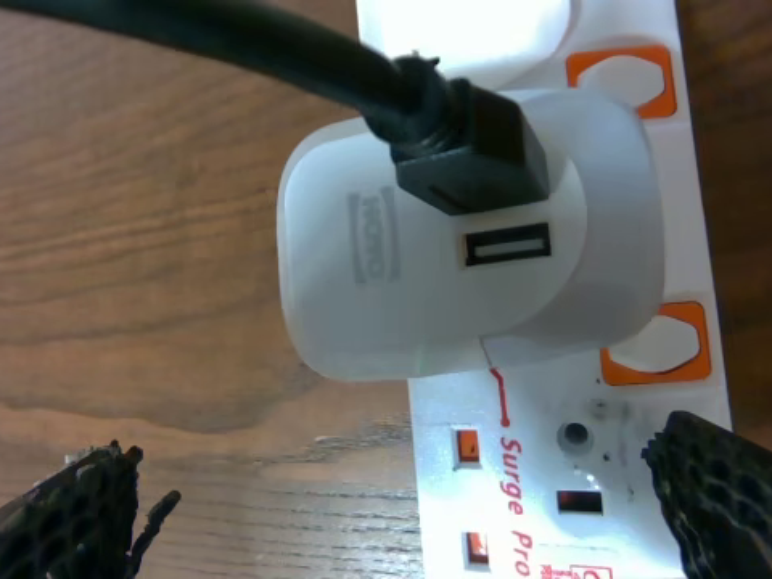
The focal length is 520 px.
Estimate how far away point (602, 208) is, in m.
0.076
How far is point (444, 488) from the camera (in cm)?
11.7
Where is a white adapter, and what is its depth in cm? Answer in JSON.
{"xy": [425, 291], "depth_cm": 8.4}
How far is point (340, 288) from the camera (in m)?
0.090
